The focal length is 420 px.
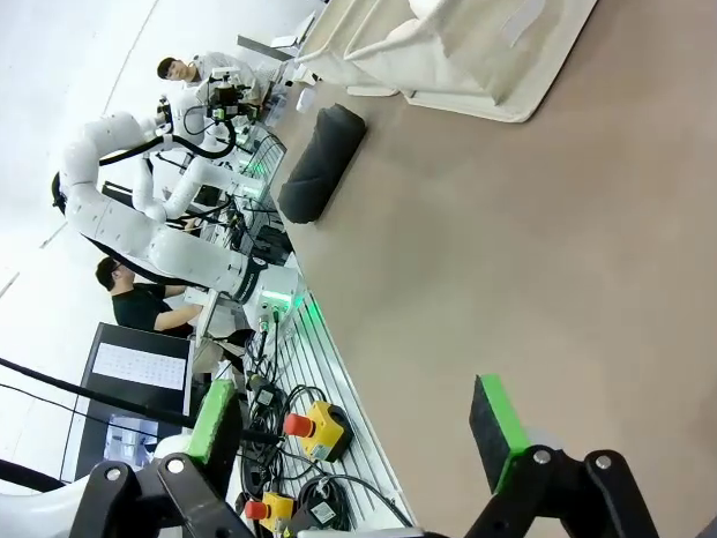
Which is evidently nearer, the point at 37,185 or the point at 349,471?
the point at 349,471

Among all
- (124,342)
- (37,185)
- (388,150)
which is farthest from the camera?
(37,185)

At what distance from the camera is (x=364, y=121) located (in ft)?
2.197

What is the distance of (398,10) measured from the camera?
50.9cm

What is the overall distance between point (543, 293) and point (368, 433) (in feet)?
1.452

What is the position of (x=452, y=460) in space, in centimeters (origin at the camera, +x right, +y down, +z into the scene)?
(7.2, 14.7, 29.3)

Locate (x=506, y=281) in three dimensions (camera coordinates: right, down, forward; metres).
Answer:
(0.115, 0.009, 0.312)

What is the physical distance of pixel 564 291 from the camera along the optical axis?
26.1cm

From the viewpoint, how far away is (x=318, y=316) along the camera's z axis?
929 mm

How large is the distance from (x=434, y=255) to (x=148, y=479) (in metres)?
0.342

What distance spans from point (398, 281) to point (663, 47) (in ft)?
1.122

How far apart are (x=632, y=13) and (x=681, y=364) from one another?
295mm

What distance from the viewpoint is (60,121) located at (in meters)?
3.636

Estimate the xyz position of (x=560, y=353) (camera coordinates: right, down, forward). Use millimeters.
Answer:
(132, 55, 248)

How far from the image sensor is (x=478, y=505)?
0.255 metres

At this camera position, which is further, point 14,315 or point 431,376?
point 14,315

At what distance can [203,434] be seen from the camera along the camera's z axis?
11.2 cm

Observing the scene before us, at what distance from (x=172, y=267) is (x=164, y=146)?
0.367 m

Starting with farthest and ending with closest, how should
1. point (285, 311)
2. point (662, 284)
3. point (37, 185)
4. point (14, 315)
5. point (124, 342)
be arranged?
point (37, 185)
point (14, 315)
point (124, 342)
point (285, 311)
point (662, 284)

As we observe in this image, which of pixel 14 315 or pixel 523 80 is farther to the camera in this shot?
pixel 14 315

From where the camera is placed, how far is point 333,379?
0.786m

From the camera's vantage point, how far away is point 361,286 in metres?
0.505

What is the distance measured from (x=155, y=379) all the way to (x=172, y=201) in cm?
104.3
